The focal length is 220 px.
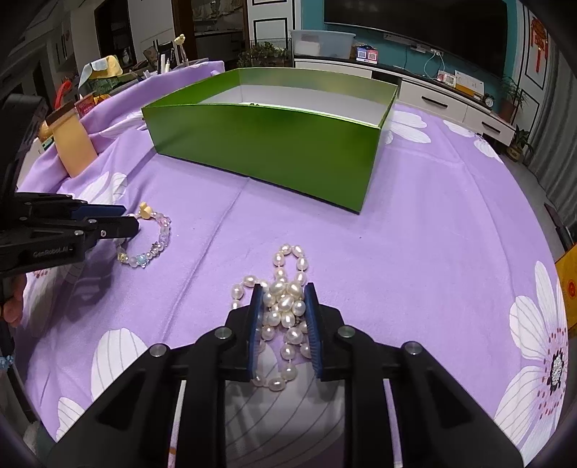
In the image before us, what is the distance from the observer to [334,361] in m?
0.065

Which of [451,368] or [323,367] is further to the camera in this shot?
[451,368]

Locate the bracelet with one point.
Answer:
(151,244)

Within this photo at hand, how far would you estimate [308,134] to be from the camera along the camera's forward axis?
14.0 centimetres

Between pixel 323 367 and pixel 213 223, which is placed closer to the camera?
pixel 323 367

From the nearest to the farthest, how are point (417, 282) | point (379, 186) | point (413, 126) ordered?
1. point (417, 282)
2. point (379, 186)
3. point (413, 126)

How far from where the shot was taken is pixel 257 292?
112mm

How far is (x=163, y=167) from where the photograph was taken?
231 mm

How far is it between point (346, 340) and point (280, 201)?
132 millimetres

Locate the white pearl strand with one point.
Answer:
(283,309)

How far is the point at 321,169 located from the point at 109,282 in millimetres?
192

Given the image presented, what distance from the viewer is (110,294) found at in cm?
12.9

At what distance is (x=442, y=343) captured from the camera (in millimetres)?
102

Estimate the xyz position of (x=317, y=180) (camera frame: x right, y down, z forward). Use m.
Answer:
(0.024, -0.041, 0.167)

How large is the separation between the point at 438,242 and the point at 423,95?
5.767 feet

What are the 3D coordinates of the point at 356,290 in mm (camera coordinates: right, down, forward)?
(44, 35, 131)

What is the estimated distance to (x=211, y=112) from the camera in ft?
0.531

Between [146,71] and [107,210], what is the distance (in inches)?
16.97

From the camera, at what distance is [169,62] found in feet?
1.164
